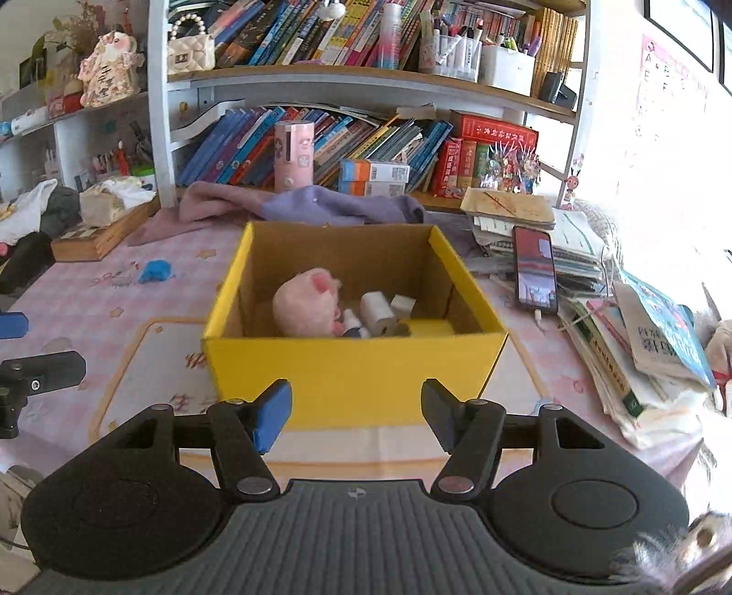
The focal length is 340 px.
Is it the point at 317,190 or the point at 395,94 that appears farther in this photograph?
the point at 395,94

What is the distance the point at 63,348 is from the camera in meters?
0.34

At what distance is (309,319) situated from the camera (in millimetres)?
365

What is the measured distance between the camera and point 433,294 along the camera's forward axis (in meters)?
0.42

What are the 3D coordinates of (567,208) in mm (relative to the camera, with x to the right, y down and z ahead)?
(518, -236, 693)

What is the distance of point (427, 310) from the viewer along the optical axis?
445 millimetres

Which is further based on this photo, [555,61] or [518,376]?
[555,61]

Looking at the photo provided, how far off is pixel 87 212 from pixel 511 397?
79.9 centimetres

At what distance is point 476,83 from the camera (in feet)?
1.81

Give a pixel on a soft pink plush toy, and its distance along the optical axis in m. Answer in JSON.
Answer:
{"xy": [309, 307], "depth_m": 0.362}

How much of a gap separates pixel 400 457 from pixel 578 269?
0.50 m

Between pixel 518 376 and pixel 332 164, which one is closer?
pixel 518 376

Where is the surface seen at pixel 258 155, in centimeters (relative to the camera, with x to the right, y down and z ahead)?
(-22.3, -34.3, 71.4)

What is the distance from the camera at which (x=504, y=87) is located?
0.55 meters

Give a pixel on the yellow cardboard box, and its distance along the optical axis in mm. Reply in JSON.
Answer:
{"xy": [357, 371], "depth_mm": 263}

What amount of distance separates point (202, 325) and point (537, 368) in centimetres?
44.1

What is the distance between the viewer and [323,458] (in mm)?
286

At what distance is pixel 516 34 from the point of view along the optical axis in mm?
543

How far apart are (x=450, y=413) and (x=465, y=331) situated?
0.838 ft
